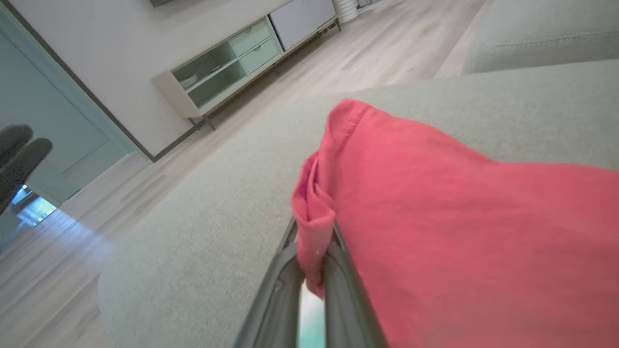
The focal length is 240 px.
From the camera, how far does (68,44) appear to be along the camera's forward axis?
1.526 m

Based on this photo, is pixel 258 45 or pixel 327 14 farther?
pixel 327 14

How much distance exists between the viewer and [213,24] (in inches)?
81.49

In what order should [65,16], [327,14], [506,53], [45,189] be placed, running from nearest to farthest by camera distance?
1. [506,53]
2. [65,16]
3. [45,189]
4. [327,14]

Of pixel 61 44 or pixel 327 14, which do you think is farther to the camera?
pixel 327 14

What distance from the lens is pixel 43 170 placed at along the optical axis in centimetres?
197.5

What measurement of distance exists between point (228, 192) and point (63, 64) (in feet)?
7.138

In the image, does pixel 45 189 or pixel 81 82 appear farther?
pixel 45 189

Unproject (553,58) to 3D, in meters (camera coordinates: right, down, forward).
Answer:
(0.377, -0.209, 0.345)

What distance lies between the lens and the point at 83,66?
5.294ft

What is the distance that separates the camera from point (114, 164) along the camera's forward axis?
2367 millimetres

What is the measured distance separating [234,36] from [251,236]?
2.152 m

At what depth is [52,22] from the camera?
4.707 feet

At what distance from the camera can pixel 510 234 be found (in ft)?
0.392

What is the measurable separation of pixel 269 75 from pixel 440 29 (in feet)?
5.289

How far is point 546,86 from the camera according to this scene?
208 mm

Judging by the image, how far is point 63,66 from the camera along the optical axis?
60.26 inches

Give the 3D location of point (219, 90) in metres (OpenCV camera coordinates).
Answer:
(-0.766, -0.873, 2.006)

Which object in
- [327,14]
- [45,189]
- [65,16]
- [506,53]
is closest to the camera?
[506,53]

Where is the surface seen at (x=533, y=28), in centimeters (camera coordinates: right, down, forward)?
(36.5, -26.8, 36.5)

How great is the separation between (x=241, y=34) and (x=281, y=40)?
405mm

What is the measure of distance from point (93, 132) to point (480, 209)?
295.8 centimetres

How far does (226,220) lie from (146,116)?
2.194 m
